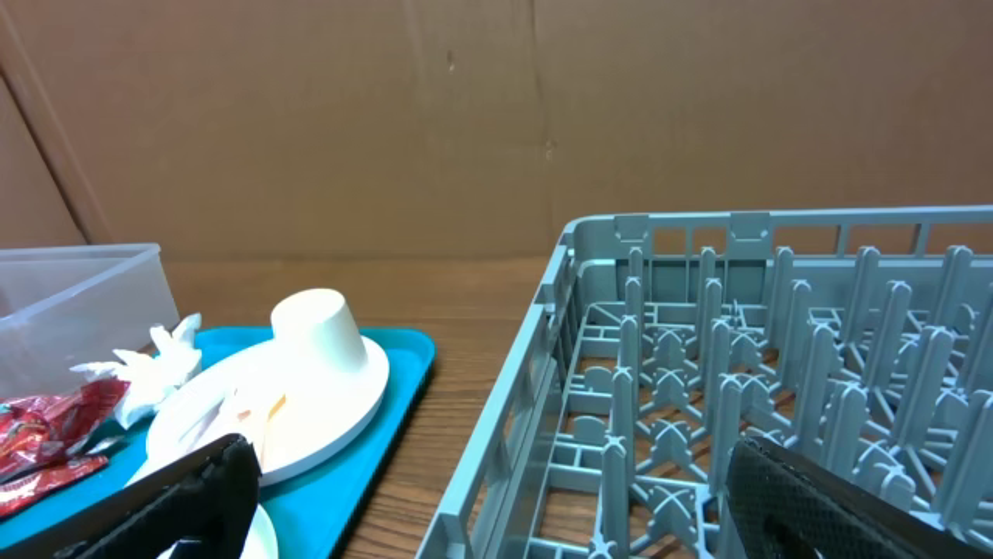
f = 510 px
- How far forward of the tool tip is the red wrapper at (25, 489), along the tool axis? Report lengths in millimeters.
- 187 millimeters
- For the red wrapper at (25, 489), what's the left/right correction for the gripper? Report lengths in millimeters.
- left 334 millimeters
